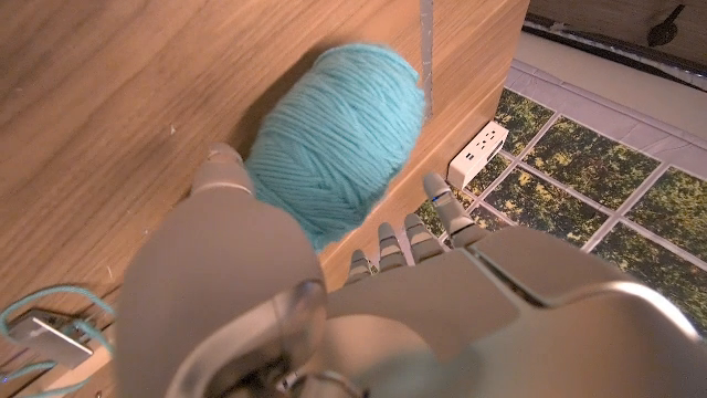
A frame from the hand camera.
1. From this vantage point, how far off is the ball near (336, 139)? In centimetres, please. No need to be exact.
16 cm.
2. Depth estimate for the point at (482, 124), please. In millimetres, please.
552 mm.
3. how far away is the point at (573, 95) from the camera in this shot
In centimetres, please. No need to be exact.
57 cm.
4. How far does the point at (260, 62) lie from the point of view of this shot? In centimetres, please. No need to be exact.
18 cm.
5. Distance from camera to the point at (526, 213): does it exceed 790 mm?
No.
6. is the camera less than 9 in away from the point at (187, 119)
Yes.
